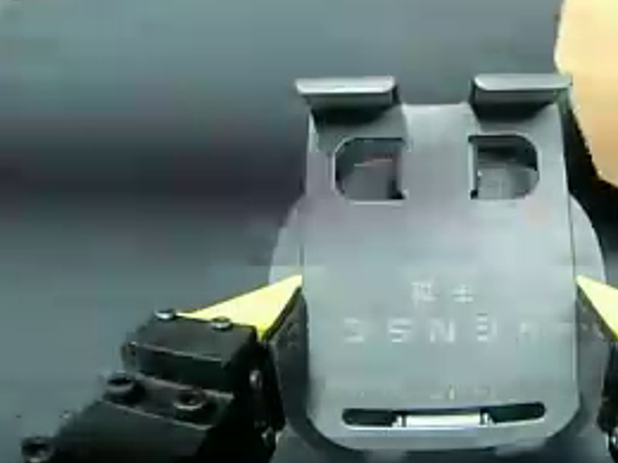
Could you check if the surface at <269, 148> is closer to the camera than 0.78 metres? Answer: yes
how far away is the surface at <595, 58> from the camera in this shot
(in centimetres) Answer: 19.2 centimetres
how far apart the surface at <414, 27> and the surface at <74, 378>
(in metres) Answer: 0.333 metres
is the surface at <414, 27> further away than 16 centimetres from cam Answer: yes
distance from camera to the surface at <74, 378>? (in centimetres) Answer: 28.7 centimetres
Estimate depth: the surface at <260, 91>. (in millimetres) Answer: 330 millimetres
